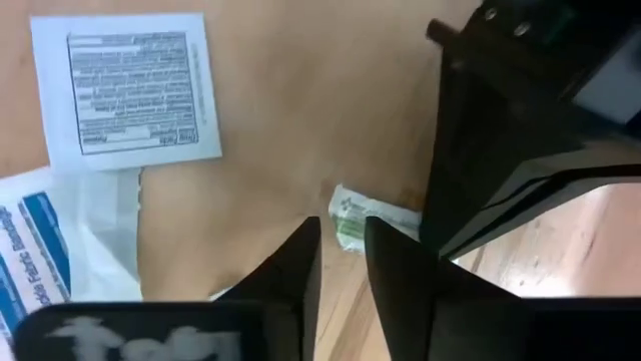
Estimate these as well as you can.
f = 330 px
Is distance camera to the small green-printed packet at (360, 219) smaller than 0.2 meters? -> yes
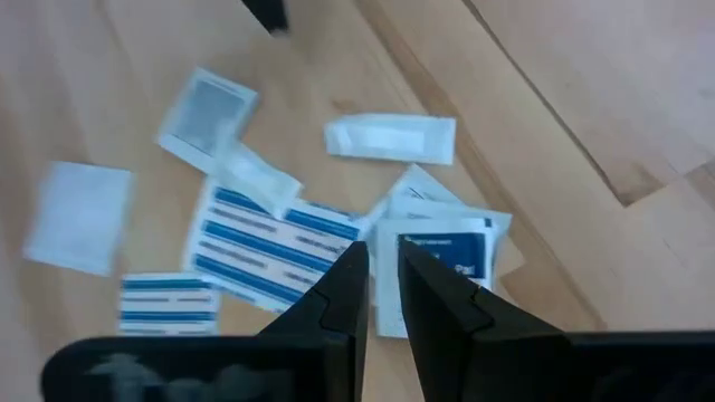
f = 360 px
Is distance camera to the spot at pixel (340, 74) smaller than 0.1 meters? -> no
